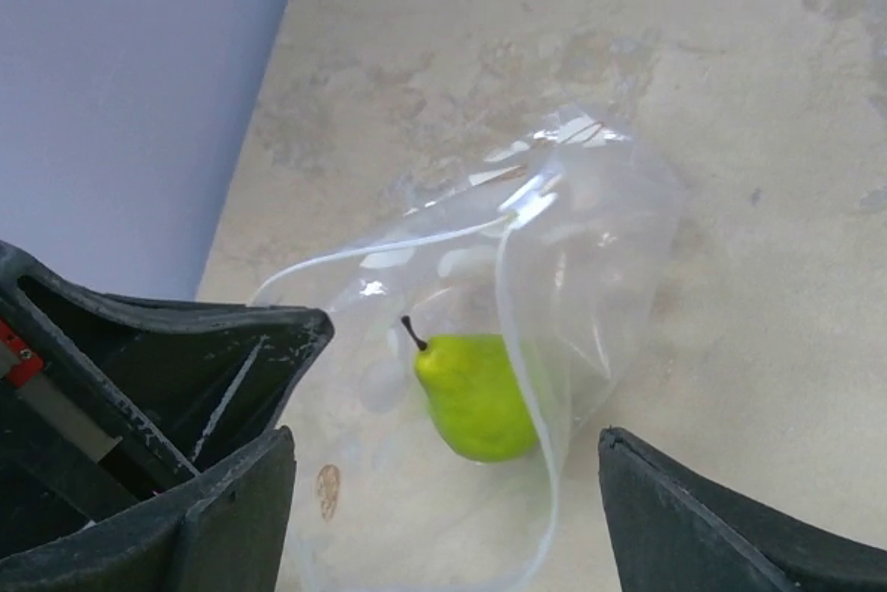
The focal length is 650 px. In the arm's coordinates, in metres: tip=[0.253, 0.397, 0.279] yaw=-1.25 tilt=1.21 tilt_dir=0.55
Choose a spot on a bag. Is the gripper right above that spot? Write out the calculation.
Bag: pixel (436, 513)
Going straight down, the gripper lands at: (693, 522)
Gap right in the picture ≈ -0.169 m
Gap up in the picture ≈ 0.013 m
Picture right, in the arm's axes = (cos(yaw), sin(yaw)) = (cos(-1.25), sin(-1.25)) = (0.315, -0.949)
Picture up, in the arm's axes = (-sin(yaw), cos(yaw)) = (0.949, 0.315)
Move = gap right × picture right + gap up × picture up = -0.169 × (0.315, -0.949) + 0.013 × (0.949, 0.315) = (-0.041, 0.164) m
New position = tip + move = (0.253, 0.397) + (-0.041, 0.164) = (0.212, 0.561) m
Length of the move = √((-0.041)² + 0.164²) = 0.169 m
Lined up (within 0.02 m)? 0.169 ≥ 0.02, so no
